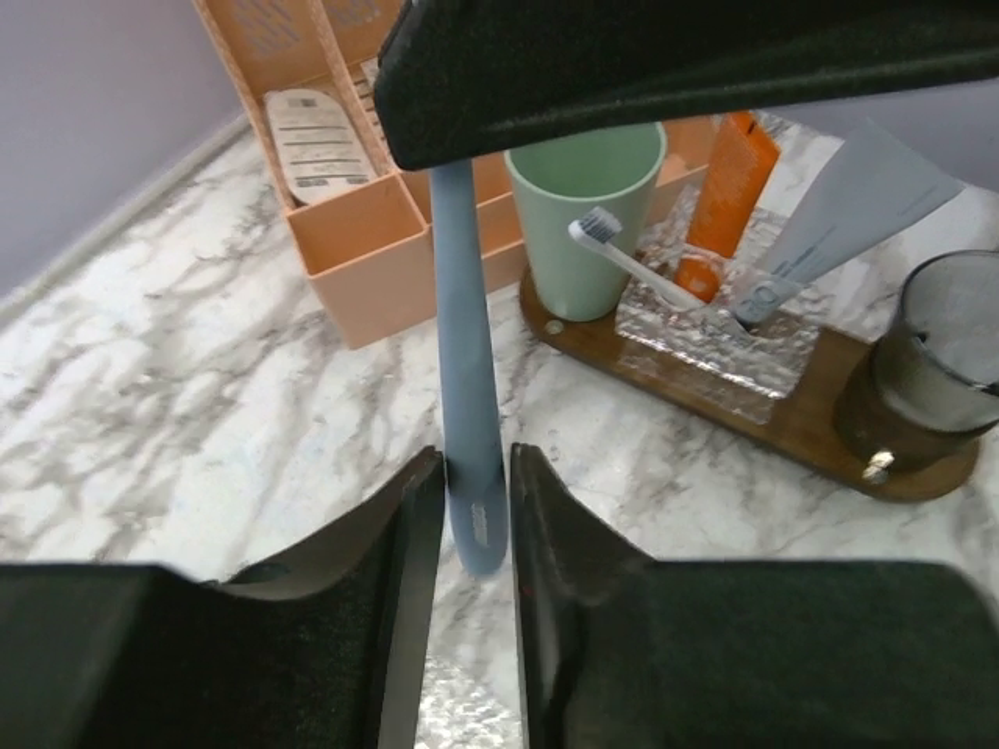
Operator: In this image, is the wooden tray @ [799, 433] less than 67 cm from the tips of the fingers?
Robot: yes
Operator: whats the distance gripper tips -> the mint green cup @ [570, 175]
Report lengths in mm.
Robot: 285 mm.
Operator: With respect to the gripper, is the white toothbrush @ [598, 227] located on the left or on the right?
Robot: Should be right.
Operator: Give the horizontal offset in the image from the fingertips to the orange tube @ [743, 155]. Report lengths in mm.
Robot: From here, 126 mm to the right.
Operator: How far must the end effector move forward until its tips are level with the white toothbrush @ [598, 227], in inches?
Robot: Close to 5.6 in.
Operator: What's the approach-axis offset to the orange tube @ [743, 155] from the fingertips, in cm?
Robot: Roughly 19.5 cm.
